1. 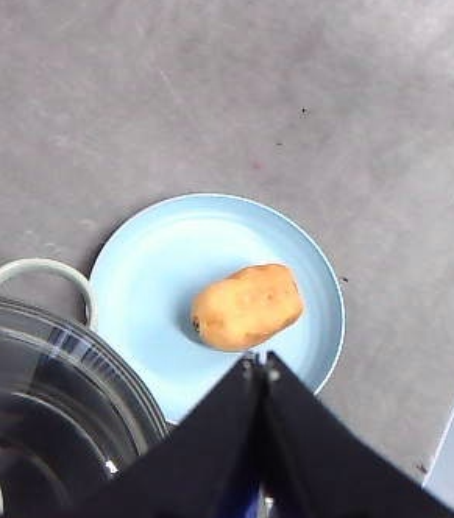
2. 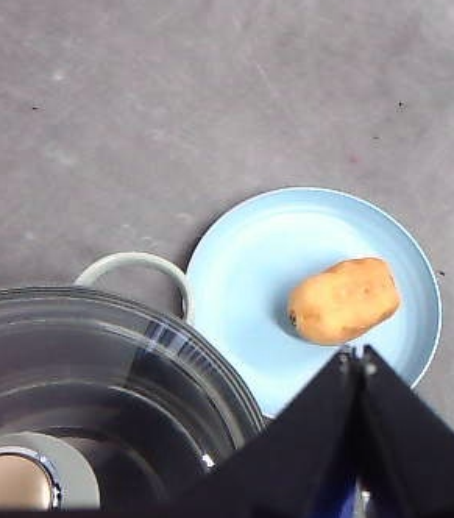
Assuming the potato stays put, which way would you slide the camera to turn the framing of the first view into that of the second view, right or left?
left

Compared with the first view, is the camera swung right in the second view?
no

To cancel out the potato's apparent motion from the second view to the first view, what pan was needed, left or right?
left

